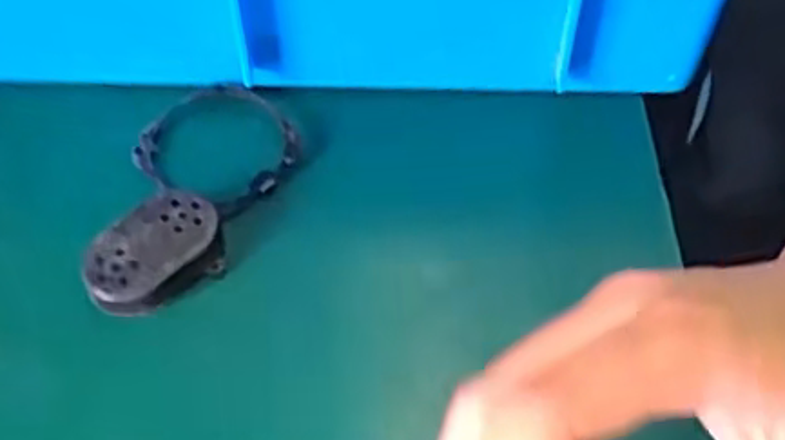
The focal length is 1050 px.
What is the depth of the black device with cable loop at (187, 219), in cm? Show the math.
Opposite edges: (260, 93), (99, 310)
Real size ≈ 10.6 cm
Apparent size = √((260 − 99)² + (310 − 93)²) = 270 px
Depth = focal length × real size / apparent size = 1050 × 10.6 / 270 = 41.2 cm
